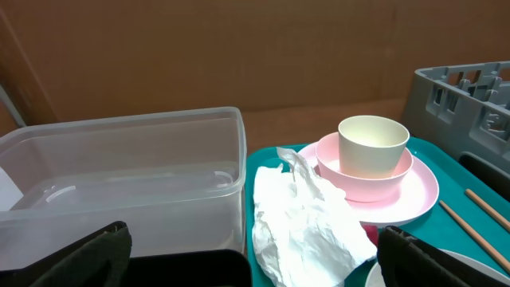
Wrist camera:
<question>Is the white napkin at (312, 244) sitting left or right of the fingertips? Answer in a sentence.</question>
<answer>The lateral correction needed for the white napkin at (312, 244) is to the right.</answer>
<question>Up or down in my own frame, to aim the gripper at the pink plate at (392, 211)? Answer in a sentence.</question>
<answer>In the gripper's own frame, the vertical direction toward the pink plate at (392, 211) is down.</answer>
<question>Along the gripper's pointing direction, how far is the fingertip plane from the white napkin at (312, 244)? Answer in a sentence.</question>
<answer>The approach depth from the fingertips to the white napkin at (312, 244) is about 4.1 inches.</answer>
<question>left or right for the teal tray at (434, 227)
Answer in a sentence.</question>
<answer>From the hand's current position, the teal tray is to the right.</answer>
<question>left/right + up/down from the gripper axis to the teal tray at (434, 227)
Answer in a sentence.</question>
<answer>The alignment correction needed for the teal tray at (434, 227) in the end effector's frame is 7.9 inches right and 5.5 inches down.</answer>
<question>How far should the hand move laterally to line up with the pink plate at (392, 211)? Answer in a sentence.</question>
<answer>I need to move sideways to line up with the pink plate at (392, 211), and the move is 6.4 inches right.</answer>
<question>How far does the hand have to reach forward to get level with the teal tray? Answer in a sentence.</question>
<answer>The along-axis distance from the fingertips to the teal tray works out to 5.8 inches.</answer>
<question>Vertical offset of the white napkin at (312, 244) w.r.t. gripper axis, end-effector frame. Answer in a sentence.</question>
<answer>Relative to where the jaws point in the wrist view, the white napkin at (312, 244) is 4.6 inches down.</answer>
